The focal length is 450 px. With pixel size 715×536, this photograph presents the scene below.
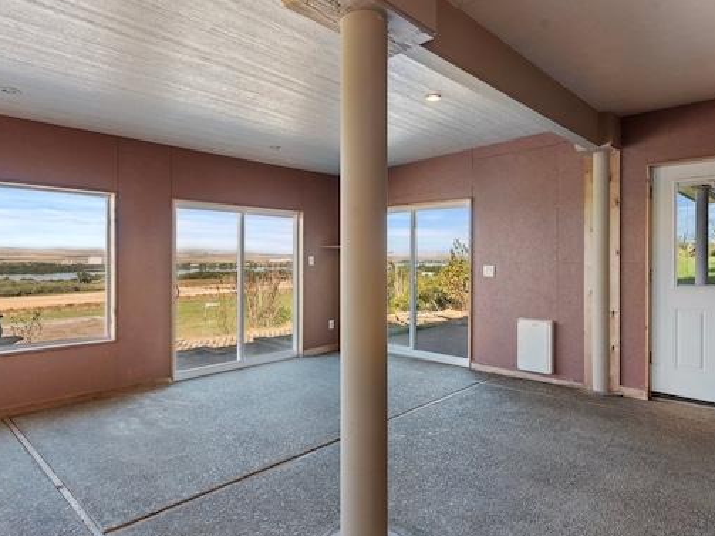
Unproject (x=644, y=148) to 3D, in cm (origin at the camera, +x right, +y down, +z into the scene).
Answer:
(268, -112, 423)

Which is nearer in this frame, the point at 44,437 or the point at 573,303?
the point at 44,437

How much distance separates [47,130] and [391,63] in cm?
327

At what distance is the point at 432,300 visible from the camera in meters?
5.97

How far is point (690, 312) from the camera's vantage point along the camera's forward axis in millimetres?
4074

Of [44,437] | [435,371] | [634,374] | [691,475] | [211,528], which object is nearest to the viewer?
[211,528]

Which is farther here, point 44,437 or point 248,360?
point 248,360

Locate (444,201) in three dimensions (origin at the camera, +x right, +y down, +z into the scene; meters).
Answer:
(1.09, -0.85, 5.71)

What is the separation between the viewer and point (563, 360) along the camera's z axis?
4.78 m

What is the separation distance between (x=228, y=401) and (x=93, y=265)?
1959 mm

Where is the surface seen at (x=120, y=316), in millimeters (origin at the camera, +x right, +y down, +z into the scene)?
(-2443, 494, 4599)

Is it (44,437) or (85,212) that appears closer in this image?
(44,437)

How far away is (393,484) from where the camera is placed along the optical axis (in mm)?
2710

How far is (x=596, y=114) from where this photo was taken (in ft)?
13.4

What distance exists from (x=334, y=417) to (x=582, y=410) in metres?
2.15

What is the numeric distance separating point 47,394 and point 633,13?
17.5ft

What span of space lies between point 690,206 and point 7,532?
5.39 meters

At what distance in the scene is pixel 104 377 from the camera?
446cm

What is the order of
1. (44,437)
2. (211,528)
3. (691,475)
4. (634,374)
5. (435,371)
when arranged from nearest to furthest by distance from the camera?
(211,528)
(691,475)
(44,437)
(634,374)
(435,371)

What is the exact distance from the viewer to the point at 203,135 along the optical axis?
459 cm

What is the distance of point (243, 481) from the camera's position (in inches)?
108

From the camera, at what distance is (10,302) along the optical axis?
4054 mm

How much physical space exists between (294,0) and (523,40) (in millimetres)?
1652
